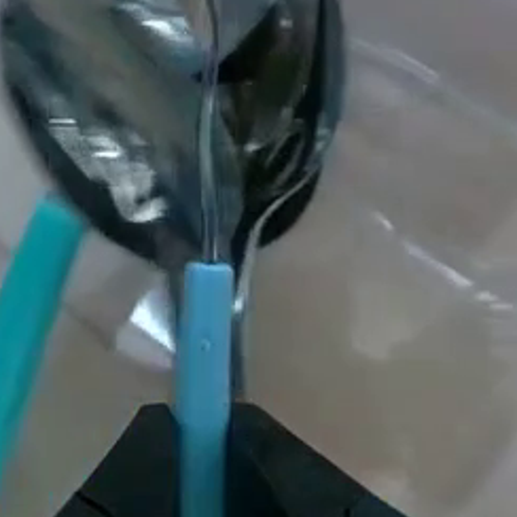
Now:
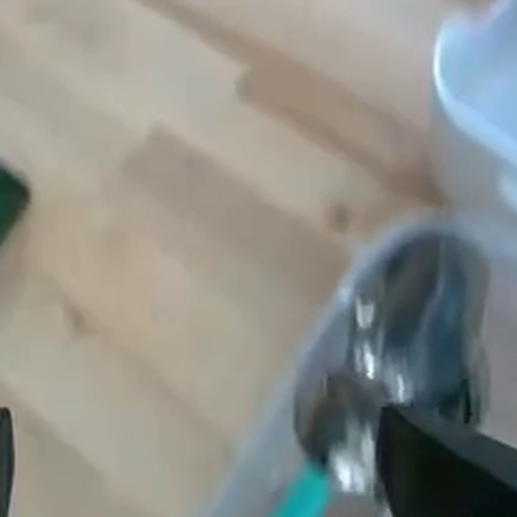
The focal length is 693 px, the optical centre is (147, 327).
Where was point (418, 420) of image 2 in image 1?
on the gripper
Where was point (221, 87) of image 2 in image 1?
out of view
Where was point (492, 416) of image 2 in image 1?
[373, 151]
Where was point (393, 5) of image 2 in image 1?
out of view
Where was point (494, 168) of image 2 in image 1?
out of view
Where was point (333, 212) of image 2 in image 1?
out of view
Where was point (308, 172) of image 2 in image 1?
out of view
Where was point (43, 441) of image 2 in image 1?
out of view
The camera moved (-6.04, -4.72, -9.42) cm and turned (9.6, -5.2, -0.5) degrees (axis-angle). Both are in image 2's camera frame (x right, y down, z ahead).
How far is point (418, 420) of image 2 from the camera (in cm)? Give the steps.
Match in image 1: it moves with the camera, so can't triangulate
Depth: about 10.5 cm
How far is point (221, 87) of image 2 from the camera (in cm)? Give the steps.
Match in image 1: out of view, so can't triangulate
Depth: about 30.6 cm
